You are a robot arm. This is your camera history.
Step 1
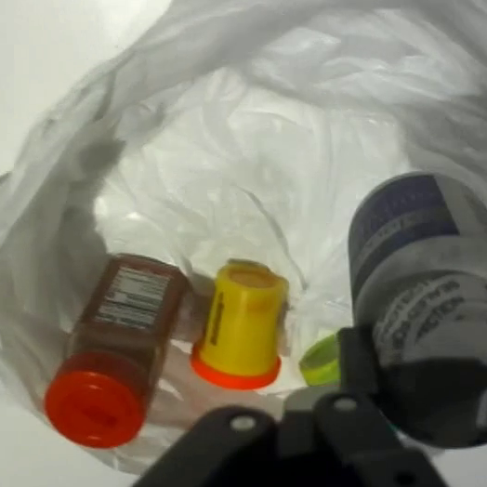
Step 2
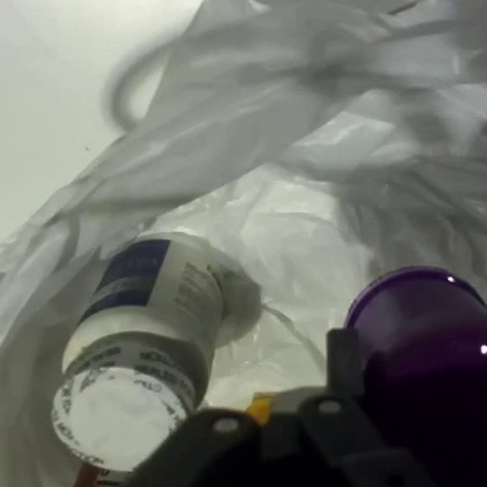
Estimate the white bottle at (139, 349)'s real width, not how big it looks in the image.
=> 1.8 in.
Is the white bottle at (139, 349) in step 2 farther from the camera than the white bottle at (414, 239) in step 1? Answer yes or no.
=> Yes.
